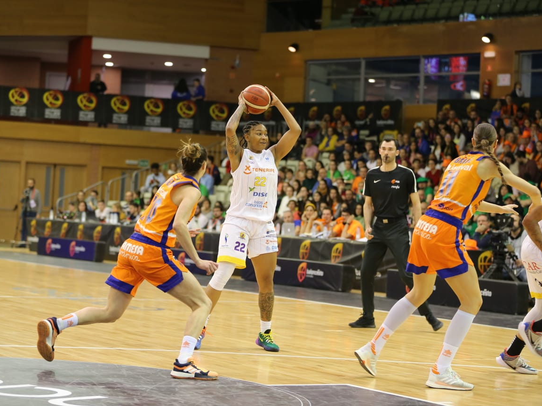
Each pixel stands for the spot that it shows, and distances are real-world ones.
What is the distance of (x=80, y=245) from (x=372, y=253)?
37.4 ft

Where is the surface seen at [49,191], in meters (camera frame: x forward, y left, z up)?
(25.84, 7.83, 0.41)

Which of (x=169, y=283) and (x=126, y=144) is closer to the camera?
(x=169, y=283)

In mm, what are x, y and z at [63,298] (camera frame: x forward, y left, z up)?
(10201, 2899, -1329)

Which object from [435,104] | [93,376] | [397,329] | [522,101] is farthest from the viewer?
[435,104]

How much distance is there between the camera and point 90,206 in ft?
68.2

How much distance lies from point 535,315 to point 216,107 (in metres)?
19.1

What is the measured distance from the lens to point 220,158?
2474 cm

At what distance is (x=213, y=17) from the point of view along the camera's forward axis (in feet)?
86.0

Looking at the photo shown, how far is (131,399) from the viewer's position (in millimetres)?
4494

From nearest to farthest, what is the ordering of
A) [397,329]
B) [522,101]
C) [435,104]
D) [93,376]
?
[93,376], [397,329], [522,101], [435,104]

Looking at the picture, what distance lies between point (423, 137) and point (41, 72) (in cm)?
1858

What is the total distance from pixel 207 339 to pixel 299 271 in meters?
6.86

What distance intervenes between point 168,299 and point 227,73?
16424 millimetres

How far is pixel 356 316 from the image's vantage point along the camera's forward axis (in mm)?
10029

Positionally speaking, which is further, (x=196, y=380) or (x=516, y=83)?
(x=516, y=83)

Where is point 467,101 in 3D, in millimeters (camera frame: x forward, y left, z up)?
(19943, -5377, 2769)

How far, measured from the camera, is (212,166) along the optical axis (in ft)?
71.6

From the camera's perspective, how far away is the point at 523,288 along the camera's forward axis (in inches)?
424

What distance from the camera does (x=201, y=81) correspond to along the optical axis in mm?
30787

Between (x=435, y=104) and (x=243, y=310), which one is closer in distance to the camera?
(x=243, y=310)

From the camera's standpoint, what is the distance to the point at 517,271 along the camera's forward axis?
38.4 ft

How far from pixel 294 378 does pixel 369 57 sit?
65.1 ft
